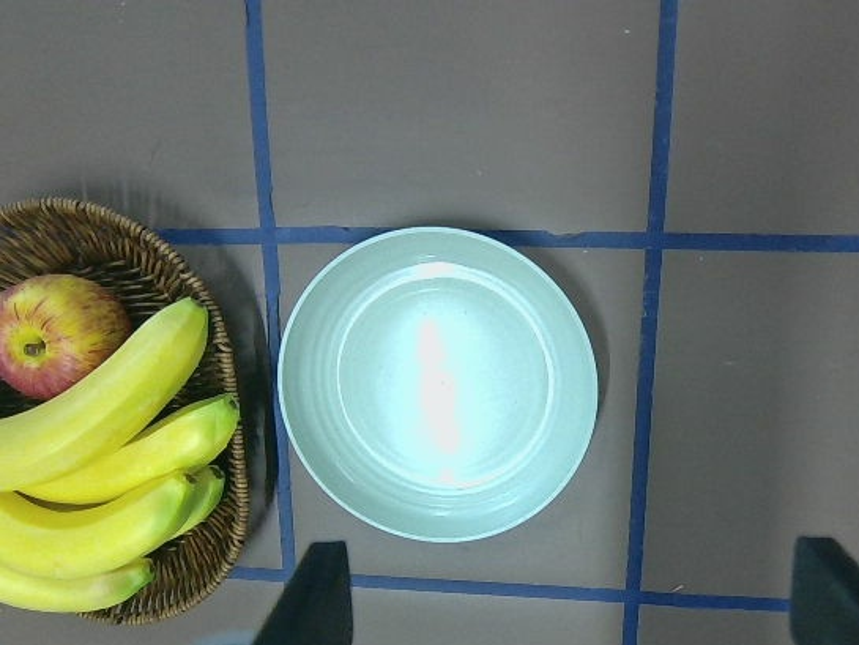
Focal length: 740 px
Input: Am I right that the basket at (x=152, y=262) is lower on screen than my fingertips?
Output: No.
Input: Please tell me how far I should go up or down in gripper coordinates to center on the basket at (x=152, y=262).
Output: 4.6 cm up.
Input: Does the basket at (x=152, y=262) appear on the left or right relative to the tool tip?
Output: Left.
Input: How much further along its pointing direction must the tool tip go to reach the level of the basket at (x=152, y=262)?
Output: 30.1 cm.
